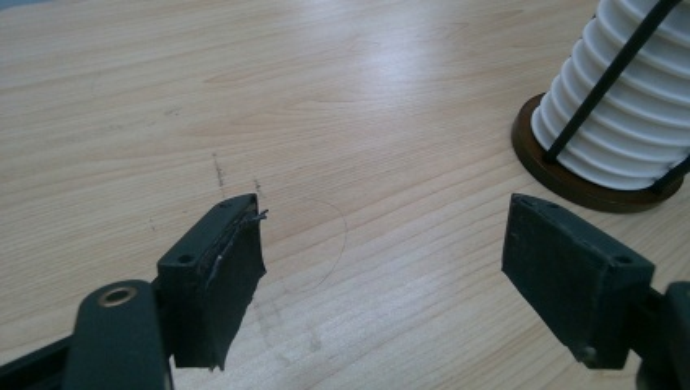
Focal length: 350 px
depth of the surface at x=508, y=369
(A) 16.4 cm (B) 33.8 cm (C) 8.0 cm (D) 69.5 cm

A

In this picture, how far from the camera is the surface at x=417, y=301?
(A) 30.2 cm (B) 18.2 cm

B

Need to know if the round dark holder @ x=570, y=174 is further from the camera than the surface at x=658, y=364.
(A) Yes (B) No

A

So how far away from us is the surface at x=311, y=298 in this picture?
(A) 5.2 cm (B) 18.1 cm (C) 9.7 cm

B

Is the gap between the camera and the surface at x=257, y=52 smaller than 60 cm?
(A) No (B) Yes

B

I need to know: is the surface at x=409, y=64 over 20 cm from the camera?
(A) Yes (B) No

A

